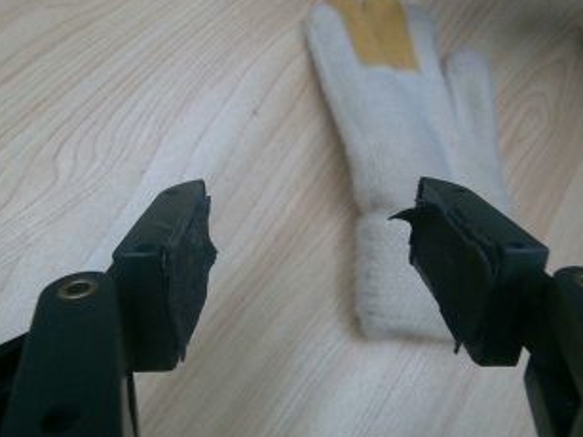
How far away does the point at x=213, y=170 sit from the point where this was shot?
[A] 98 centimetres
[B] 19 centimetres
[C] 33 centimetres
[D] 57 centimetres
B
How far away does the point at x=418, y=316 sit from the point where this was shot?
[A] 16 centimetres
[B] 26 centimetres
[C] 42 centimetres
A
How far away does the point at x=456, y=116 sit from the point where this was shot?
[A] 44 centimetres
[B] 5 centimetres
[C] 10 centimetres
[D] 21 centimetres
D
